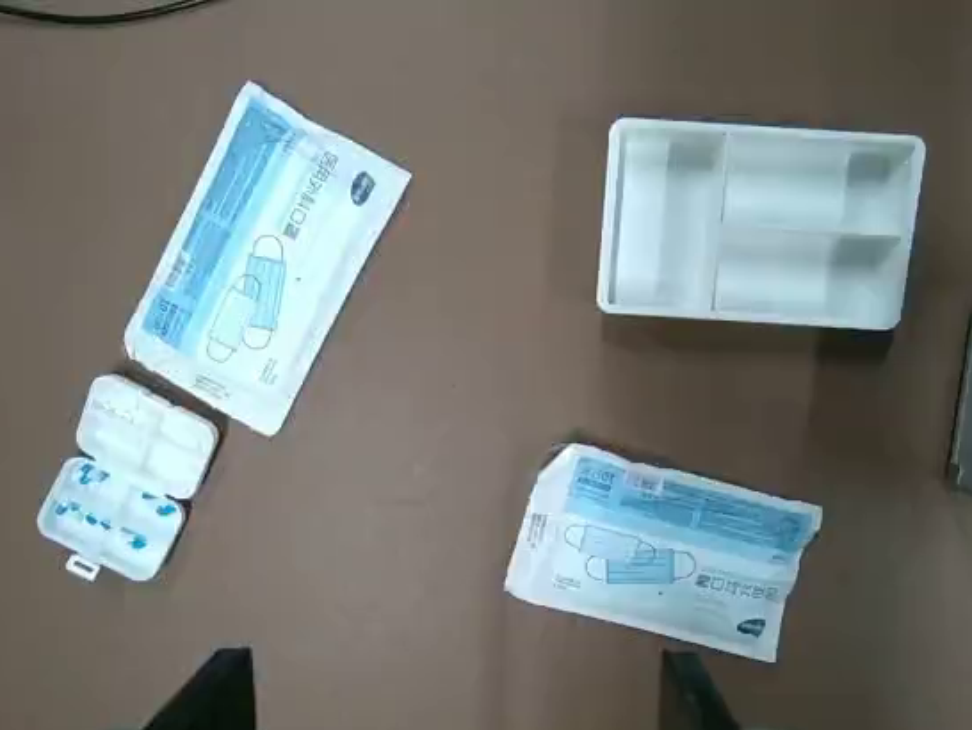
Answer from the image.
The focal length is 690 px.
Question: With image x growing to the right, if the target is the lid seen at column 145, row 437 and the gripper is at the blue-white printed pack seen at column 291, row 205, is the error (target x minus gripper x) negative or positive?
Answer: negative

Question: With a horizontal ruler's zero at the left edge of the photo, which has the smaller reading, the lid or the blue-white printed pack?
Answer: the lid

